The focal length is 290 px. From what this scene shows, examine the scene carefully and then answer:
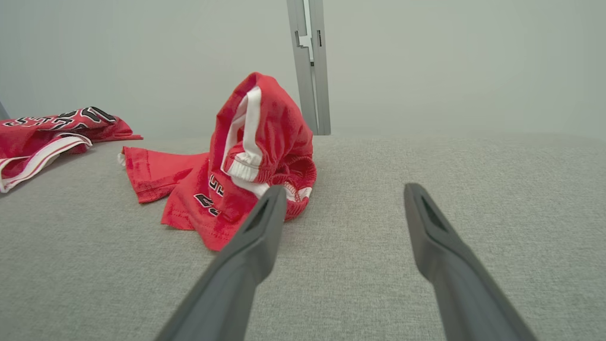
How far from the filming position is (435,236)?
0.258 ft

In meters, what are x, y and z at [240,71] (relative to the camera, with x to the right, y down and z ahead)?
(-0.159, -0.253, 0.767)

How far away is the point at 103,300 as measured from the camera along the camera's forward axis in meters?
0.244

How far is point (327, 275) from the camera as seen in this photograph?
236 millimetres

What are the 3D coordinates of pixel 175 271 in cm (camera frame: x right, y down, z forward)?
(-10.7, 8.6, 25.8)

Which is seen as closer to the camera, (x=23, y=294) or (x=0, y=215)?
(x=23, y=294)

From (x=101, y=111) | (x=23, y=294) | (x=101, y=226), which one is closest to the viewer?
(x=23, y=294)

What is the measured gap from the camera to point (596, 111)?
0.630m

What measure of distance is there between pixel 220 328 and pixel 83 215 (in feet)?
1.185

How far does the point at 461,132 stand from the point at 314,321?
68.9cm

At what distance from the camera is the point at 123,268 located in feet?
0.882

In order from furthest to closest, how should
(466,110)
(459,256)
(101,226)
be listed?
(466,110)
(101,226)
(459,256)

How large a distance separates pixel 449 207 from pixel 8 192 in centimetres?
57.2

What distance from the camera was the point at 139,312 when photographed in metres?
0.231

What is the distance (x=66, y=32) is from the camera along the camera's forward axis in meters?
0.796

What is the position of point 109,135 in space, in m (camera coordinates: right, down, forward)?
(-0.381, -0.070, 0.610)

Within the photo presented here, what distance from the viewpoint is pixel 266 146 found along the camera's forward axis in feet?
0.849

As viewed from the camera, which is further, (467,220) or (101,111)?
(101,111)

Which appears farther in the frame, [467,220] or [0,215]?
[0,215]

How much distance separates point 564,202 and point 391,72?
1.644 feet

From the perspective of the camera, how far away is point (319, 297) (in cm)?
22.1

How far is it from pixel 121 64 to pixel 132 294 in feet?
2.534

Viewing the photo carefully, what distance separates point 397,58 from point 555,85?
0.381m
